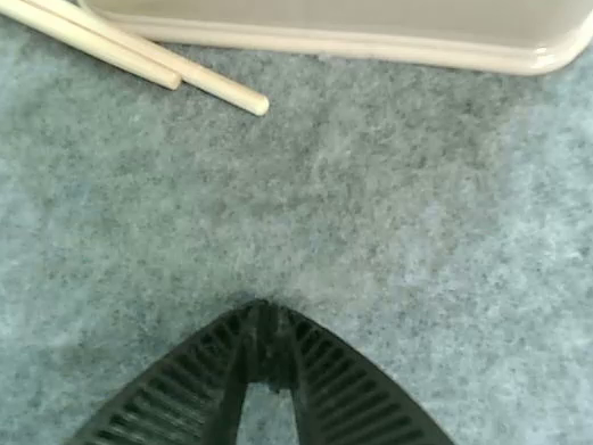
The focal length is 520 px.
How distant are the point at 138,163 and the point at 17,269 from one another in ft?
0.159

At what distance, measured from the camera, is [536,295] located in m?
0.143

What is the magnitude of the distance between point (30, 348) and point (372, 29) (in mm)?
138

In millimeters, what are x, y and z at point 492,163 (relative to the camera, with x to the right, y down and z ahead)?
(56, -17, 149)

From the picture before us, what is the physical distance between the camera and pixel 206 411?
0.311 ft

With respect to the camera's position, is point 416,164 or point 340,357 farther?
point 416,164

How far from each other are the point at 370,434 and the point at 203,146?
0.325ft

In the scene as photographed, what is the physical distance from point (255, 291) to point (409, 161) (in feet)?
0.192

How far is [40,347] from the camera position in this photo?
153mm

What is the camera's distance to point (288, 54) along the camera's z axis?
0.522 feet

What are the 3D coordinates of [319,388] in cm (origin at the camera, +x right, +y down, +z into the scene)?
(0.4, 3.2, 10.1)

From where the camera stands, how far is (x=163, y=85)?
15.8cm

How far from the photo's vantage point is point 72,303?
0.154 metres

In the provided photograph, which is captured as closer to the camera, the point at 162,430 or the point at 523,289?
the point at 162,430

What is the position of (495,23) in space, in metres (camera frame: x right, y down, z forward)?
(0.053, -0.054, 0.140)

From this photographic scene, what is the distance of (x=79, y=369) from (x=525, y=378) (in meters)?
0.124

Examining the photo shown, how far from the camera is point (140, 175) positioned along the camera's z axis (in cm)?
15.8

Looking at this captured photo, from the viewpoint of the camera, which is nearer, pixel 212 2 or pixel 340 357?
pixel 340 357

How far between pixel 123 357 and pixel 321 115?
0.301 feet

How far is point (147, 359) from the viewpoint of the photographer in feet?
0.490

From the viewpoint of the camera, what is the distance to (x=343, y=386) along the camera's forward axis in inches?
3.97
